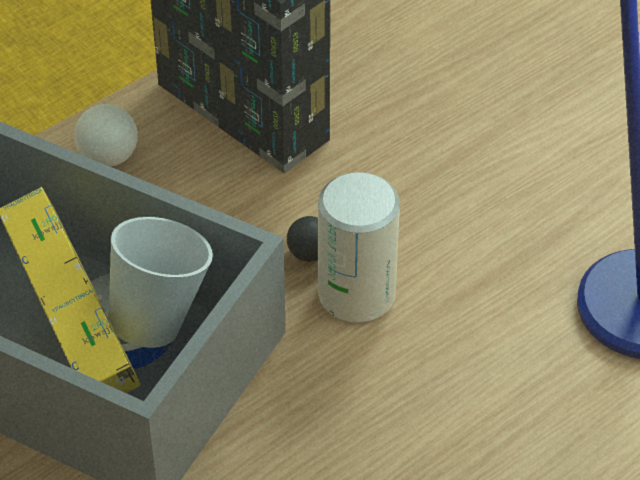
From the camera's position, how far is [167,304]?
1.418m

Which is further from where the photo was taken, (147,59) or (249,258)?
(147,59)

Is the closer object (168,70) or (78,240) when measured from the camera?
(78,240)

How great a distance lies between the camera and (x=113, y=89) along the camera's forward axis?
104.57 inches

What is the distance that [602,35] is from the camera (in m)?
1.771

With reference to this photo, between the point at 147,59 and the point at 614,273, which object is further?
the point at 147,59

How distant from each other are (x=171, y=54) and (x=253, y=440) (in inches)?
15.99

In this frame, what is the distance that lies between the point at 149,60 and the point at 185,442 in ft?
4.478

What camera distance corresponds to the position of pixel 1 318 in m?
1.534

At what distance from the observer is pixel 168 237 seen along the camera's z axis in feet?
4.809

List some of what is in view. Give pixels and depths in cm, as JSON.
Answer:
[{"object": "can", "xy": [357, 246], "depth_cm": 145.6}, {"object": "ball", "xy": [304, 238], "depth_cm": 155.0}]

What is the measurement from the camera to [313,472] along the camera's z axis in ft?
4.704

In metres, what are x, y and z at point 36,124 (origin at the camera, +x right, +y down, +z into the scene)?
(-0.407, -0.166, 2.608)

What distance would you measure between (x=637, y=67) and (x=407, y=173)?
1.212 ft

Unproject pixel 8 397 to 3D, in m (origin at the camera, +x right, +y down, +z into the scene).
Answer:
(-0.242, 0.122, 1.409)

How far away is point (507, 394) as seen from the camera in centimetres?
148.4

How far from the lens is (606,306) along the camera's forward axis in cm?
152.2

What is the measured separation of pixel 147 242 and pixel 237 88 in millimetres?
218
